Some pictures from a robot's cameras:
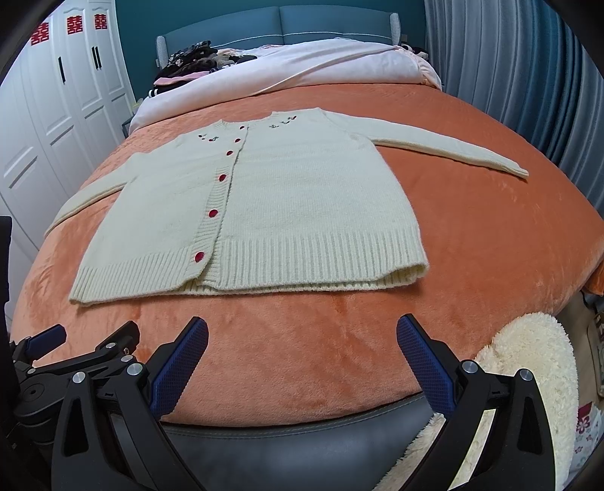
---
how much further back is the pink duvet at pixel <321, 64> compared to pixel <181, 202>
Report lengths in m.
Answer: 0.507 meters
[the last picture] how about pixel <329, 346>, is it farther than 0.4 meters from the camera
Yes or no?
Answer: No
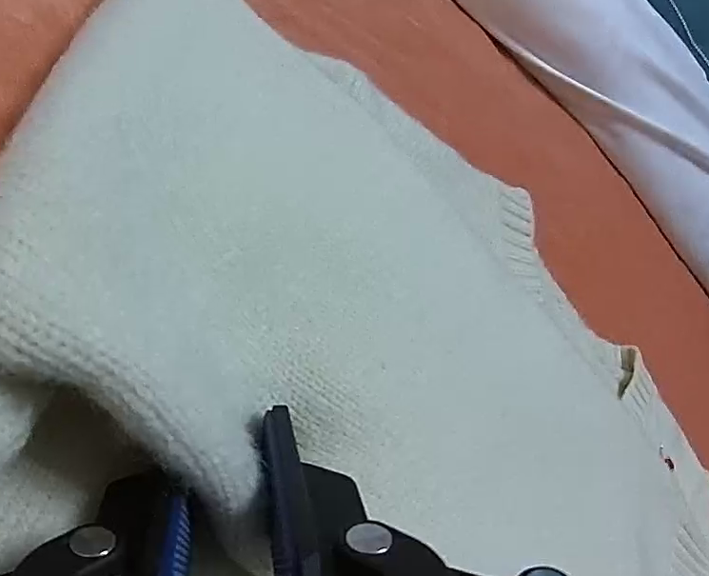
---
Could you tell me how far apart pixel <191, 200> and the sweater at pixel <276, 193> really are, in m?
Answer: 0.027 meters
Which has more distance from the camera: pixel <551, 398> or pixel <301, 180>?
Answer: Pixel <551, 398>
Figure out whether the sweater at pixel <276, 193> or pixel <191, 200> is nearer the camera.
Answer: Pixel <191, 200>
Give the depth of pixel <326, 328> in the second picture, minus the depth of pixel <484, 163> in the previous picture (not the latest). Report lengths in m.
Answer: -0.205 meters
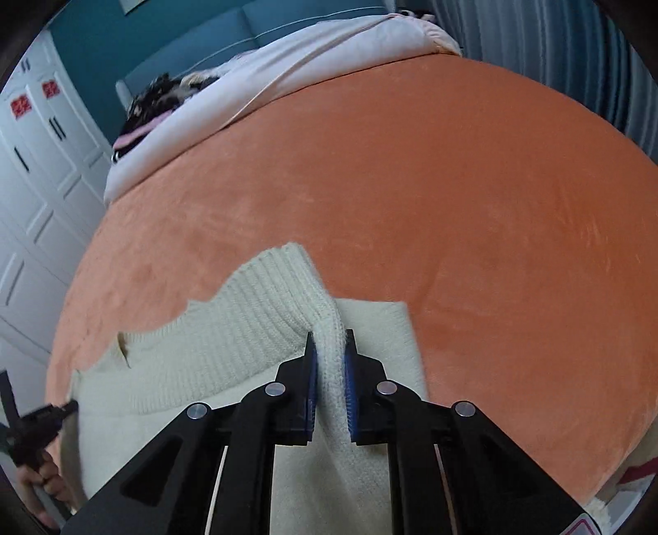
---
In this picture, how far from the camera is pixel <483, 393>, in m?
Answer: 0.144 meters
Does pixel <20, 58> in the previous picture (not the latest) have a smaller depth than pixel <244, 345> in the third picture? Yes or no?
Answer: Yes
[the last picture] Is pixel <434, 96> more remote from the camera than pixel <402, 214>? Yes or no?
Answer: Yes
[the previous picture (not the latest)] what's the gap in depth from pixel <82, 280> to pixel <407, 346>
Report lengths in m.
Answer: 0.075 meters
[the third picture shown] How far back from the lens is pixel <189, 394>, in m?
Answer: 0.190 meters
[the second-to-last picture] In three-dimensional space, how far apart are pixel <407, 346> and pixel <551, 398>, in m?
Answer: 0.088 meters
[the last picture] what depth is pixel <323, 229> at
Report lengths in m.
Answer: 0.274 meters
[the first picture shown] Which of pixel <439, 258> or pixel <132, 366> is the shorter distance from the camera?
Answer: Pixel <132, 366>
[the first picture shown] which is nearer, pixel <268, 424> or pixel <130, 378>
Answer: Pixel <130, 378>
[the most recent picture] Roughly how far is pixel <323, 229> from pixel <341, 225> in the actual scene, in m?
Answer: 0.020 meters
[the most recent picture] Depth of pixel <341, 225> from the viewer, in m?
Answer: 0.270 meters
